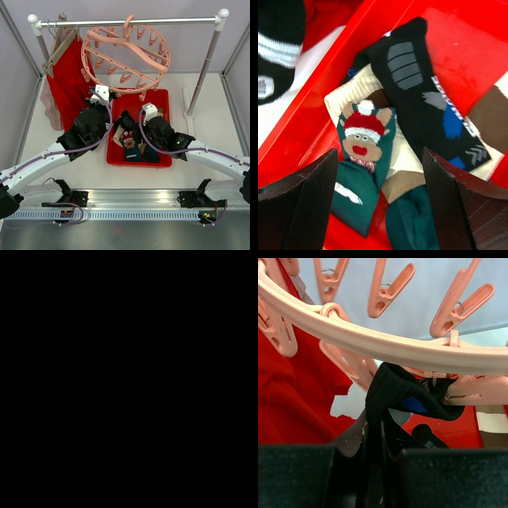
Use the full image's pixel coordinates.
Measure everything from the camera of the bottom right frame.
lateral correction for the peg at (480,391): Right by 5 centimetres.
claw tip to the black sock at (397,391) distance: 5 centimetres.
